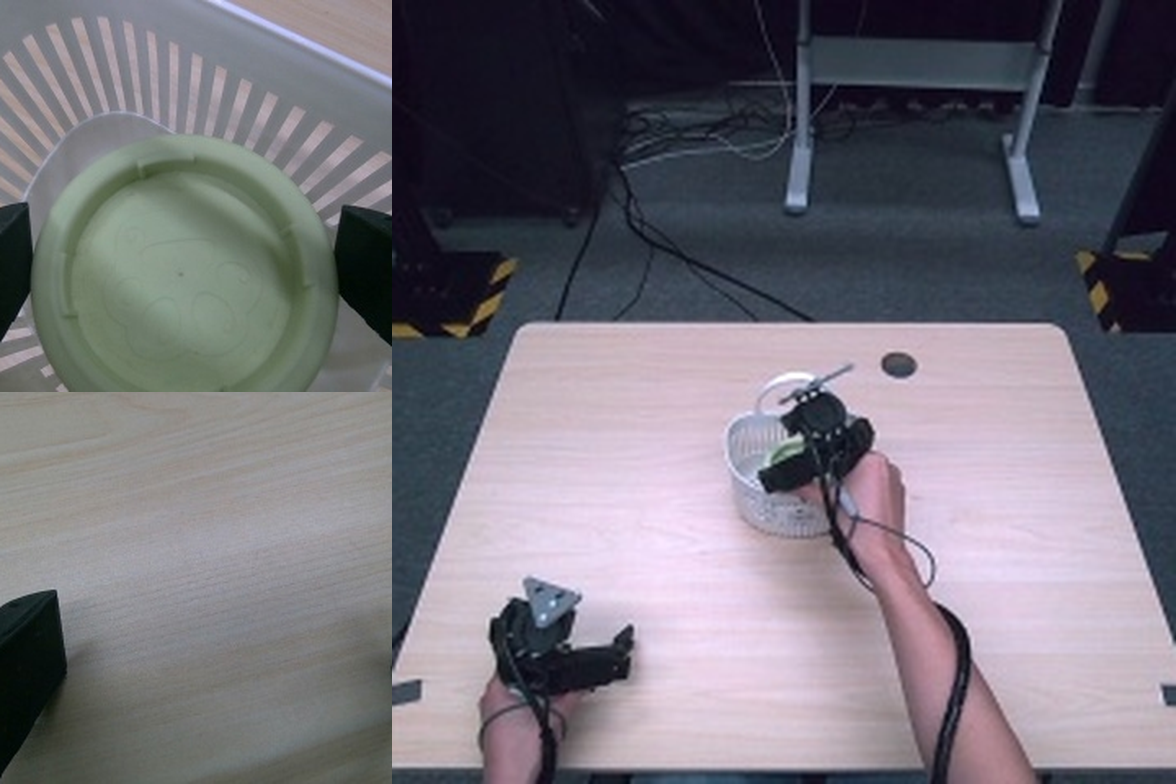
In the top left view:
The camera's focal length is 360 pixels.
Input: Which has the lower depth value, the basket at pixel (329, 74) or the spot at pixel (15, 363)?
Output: The basket at pixel (329, 74)
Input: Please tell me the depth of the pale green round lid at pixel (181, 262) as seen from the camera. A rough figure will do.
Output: About 8 cm
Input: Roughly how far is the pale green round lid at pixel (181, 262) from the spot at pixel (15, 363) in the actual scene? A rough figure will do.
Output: About 12 cm
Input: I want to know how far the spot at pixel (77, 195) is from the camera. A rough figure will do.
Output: About 8 cm
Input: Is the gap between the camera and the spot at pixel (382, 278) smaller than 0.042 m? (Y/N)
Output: N
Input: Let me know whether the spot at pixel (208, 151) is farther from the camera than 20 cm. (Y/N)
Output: N
